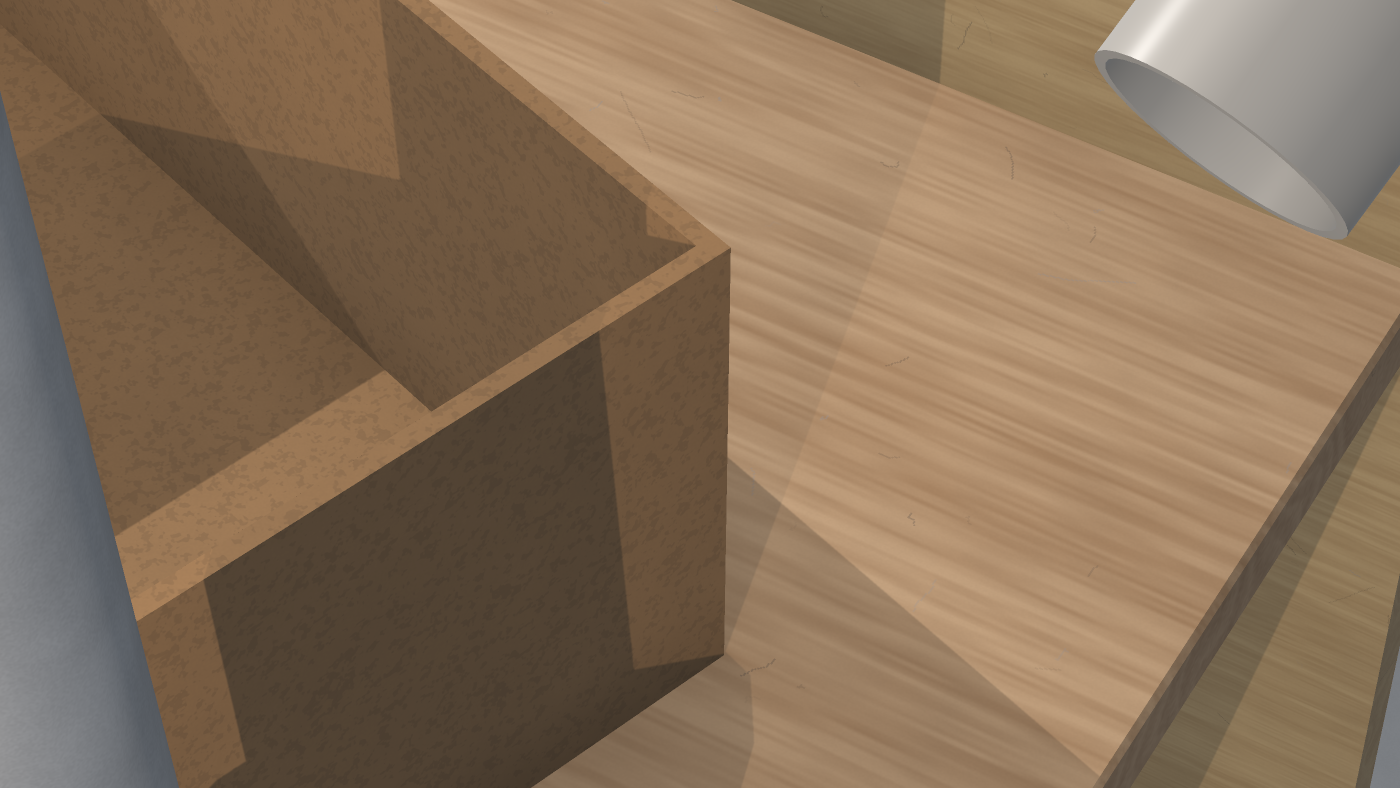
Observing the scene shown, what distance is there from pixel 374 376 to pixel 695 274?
0.223 metres

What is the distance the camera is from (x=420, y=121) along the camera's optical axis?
115.8 centimetres

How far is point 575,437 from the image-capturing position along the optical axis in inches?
42.16

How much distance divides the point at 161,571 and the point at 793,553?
186mm

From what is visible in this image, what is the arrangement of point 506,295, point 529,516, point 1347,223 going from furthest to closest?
1. point 506,295
2. point 529,516
3. point 1347,223

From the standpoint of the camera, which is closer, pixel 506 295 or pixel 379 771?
pixel 379 771

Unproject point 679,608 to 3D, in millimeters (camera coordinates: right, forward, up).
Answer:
(-6, 1161, -60)

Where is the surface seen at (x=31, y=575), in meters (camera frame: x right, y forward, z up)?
(-0.110, 0.679, -0.030)

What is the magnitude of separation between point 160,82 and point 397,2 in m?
0.178

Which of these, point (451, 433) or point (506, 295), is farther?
point (506, 295)

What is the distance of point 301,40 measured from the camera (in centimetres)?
119.2

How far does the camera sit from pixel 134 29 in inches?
50.51

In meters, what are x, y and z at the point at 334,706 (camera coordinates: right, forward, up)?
(-0.095, 1.067, -0.081)

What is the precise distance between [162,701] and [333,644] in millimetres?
55

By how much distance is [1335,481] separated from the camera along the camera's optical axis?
1.384 m

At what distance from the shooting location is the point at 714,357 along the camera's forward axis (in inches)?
43.11

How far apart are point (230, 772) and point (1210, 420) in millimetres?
355

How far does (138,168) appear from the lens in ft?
4.341

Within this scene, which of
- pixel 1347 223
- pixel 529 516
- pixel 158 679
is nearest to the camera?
pixel 1347 223

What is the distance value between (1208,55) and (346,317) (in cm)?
45.3

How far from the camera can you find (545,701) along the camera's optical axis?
1140 millimetres

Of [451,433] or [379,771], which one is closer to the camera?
[451,433]

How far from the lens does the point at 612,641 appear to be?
1.146 metres
